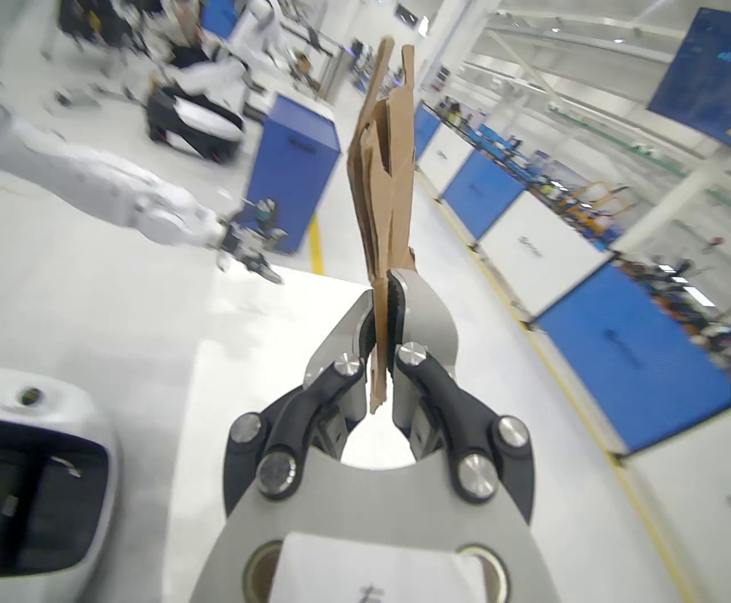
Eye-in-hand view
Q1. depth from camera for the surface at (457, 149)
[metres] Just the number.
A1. 4.94

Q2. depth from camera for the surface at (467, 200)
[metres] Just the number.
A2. 4.73

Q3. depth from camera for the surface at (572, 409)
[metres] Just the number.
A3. 2.71

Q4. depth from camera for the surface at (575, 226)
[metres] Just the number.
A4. 3.22

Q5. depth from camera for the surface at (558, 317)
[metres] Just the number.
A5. 3.07

